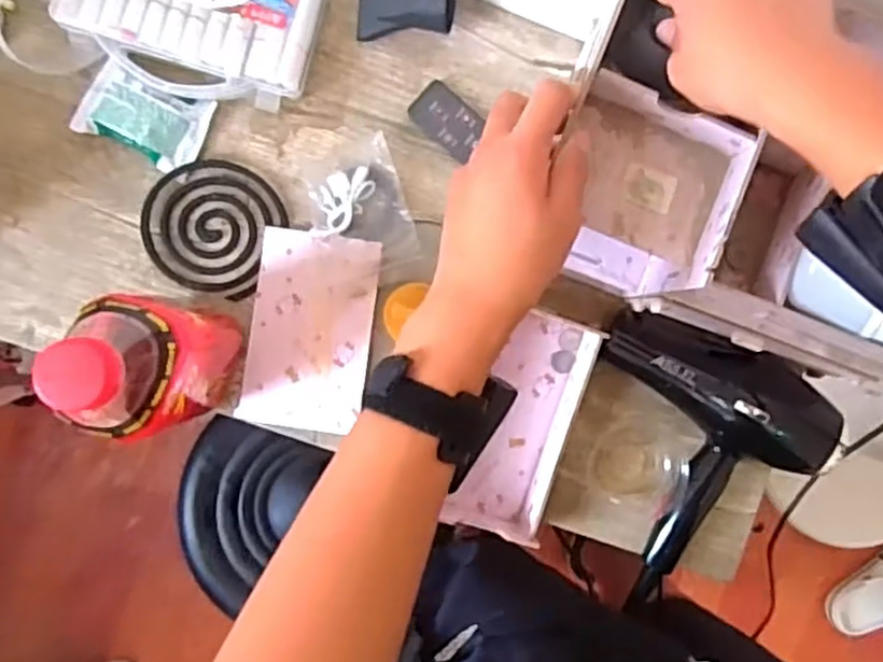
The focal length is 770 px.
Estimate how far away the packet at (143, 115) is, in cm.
60.7
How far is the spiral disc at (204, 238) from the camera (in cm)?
62.9
